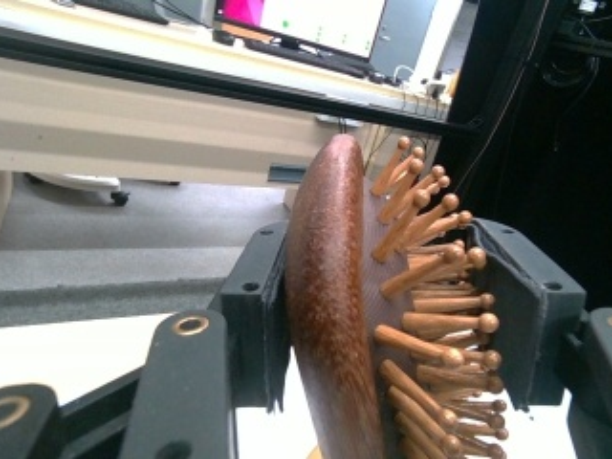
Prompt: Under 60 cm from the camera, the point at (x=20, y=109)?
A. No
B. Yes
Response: A. No

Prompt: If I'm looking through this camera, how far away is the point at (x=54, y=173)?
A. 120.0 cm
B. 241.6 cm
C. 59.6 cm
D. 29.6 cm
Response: A. 120.0 cm

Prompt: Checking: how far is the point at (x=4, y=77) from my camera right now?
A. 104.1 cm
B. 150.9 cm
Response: A. 104.1 cm

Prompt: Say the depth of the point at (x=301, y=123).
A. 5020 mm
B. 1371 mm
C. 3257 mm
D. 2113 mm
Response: B. 1371 mm

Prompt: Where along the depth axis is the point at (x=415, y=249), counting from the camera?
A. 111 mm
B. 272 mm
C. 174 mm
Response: A. 111 mm

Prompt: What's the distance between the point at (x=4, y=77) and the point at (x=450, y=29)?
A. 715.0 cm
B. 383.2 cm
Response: B. 383.2 cm

